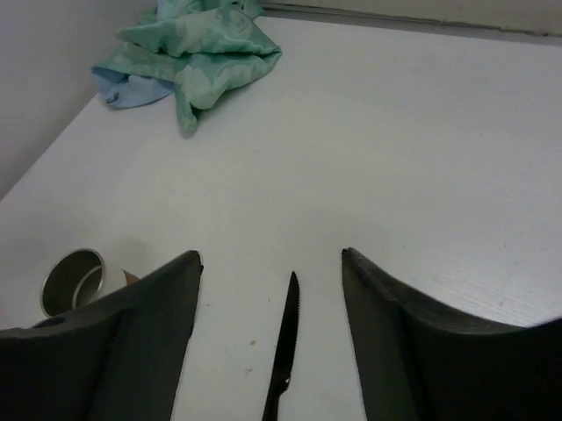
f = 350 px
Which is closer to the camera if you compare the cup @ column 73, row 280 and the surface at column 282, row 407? the surface at column 282, row 407
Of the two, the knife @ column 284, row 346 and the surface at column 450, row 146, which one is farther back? the surface at column 450, row 146
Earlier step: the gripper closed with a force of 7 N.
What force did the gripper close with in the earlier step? The gripper closed with a force of 7 N.
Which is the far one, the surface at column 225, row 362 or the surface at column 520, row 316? the surface at column 225, row 362
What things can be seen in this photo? A crumpled green and blue cloth, a metallic-looking cup lying on its side, and a black knife are on a white table, with dark gripper fingers in front.
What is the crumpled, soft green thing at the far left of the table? A piece of cloth
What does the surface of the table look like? It is plain, smooth and white, with a few tiny dark specks.
